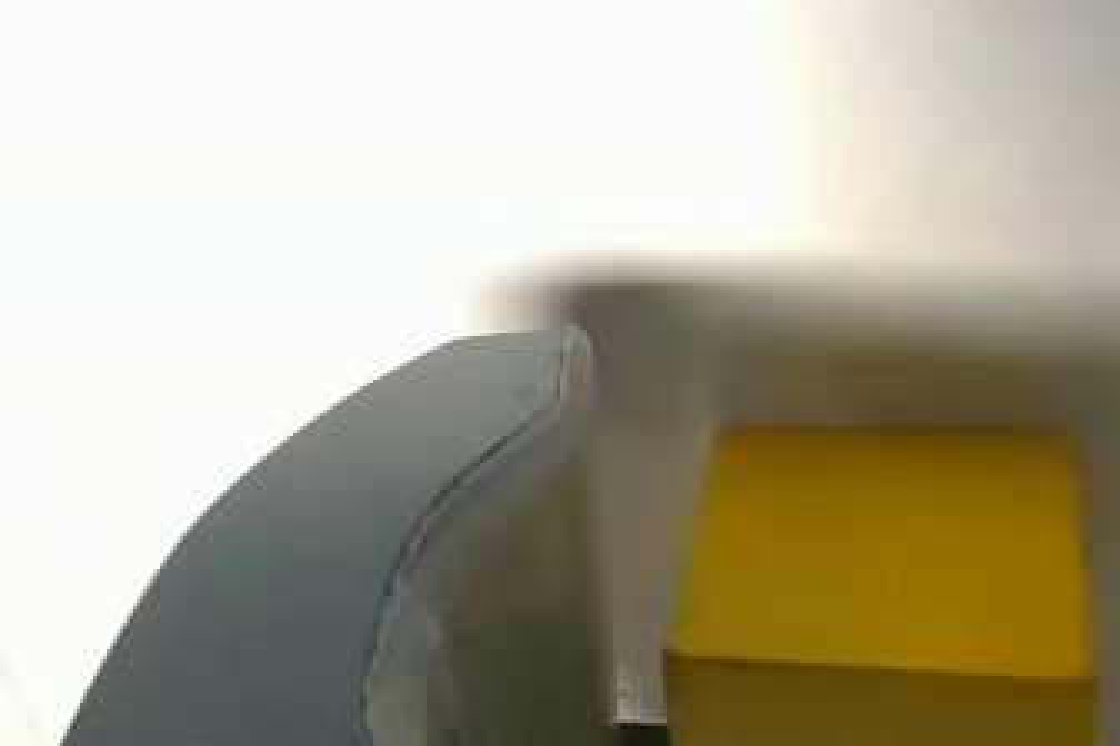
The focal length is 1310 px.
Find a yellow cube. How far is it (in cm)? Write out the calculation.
Location: (878, 644)
Endpoints: (668, 644), (1091, 644)
Apparent size = 1091 - 668 = 423 px
Actual size ≈ 3.9 cm
Distance = focal length · actual size / apparent size = 1310 · 3.9 / 423 = 12.1 cm
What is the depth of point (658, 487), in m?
0.16
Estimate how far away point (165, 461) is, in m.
0.18
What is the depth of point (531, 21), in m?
0.13
